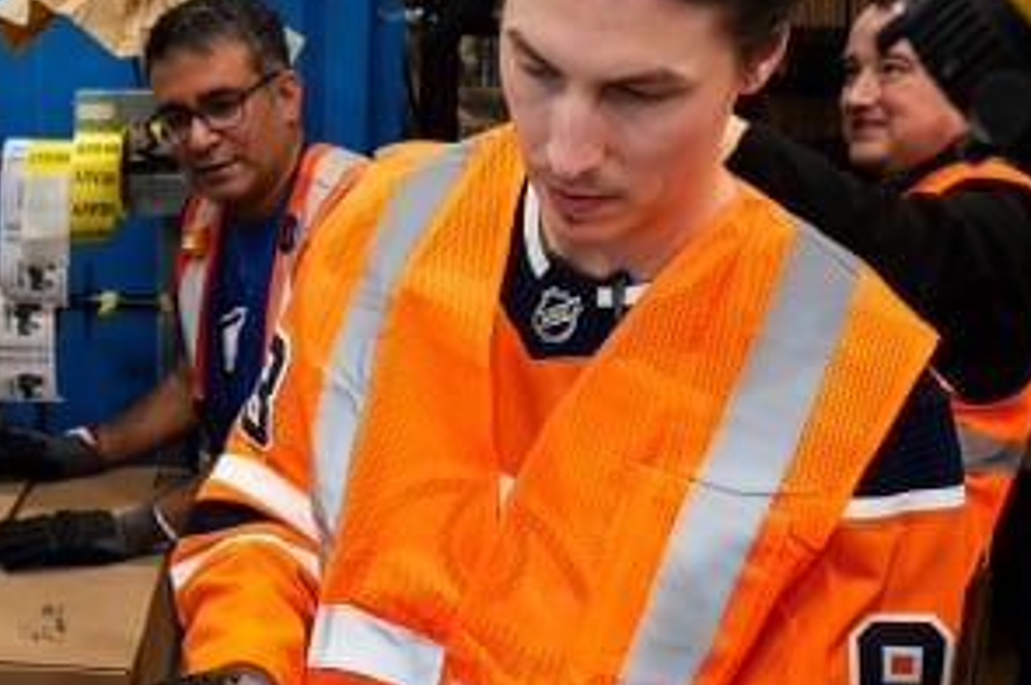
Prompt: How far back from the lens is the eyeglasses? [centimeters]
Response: 180

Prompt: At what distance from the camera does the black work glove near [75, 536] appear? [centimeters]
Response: 185

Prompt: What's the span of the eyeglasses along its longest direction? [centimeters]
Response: 14

